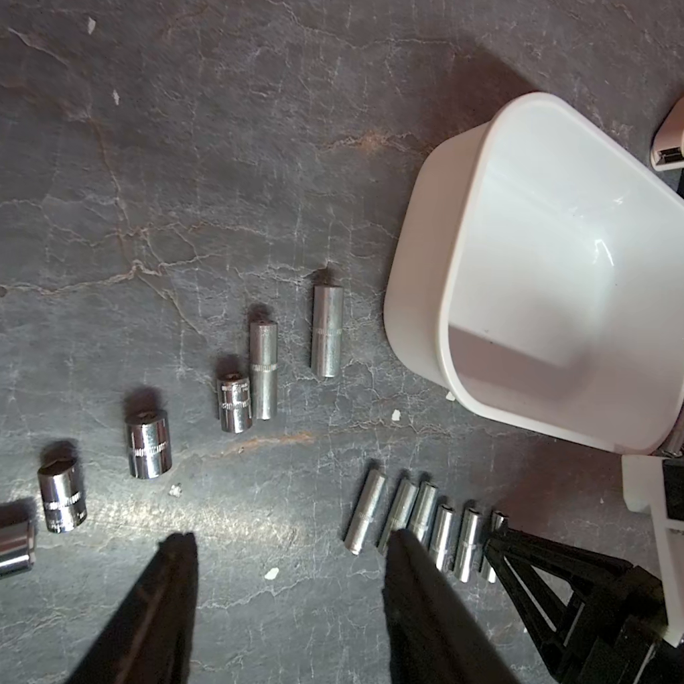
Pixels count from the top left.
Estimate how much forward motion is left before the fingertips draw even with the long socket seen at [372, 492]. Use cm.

13.6 centimeters

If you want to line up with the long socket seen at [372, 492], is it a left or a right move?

right

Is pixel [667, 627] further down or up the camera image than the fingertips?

down

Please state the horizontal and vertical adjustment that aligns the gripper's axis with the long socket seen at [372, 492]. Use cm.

right by 5.1 centimeters and down by 13.9 centimeters

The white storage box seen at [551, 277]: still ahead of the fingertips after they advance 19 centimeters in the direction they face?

yes

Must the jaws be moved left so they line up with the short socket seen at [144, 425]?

yes

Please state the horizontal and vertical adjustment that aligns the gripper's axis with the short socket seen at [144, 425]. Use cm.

left by 6.7 centimeters and down by 5.5 centimeters

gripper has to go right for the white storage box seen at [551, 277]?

yes

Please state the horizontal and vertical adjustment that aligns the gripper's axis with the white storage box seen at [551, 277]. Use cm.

right by 20.0 centimeters and down by 5.4 centimeters

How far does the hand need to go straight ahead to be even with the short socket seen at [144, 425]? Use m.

0.098 meters

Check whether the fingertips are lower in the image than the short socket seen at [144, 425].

yes

